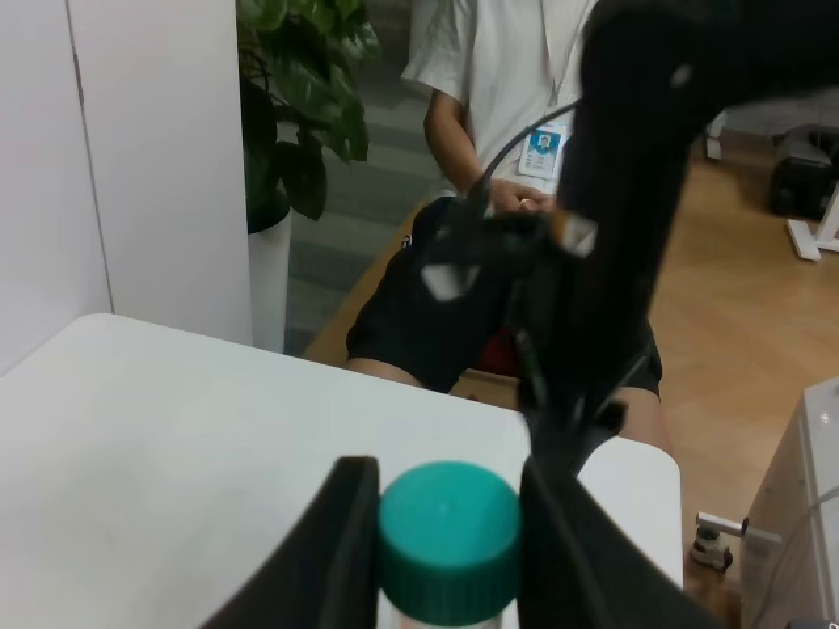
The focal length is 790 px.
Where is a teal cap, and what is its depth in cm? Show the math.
Pixel: (448, 535)
Edges: (381, 542), (520, 545)
Apparent size = √((520 − 381)² + (545 − 542)²) = 139 px
Real size ≈ 1.9 cm
Depth = focal length × real size / apparent size = 790 × 1.9 / 139 = 10.8 cm
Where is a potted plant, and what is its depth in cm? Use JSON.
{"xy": [294, 118], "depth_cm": 140.0}
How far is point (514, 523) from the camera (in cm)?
10.9
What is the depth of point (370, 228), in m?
2.472
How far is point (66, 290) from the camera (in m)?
0.715
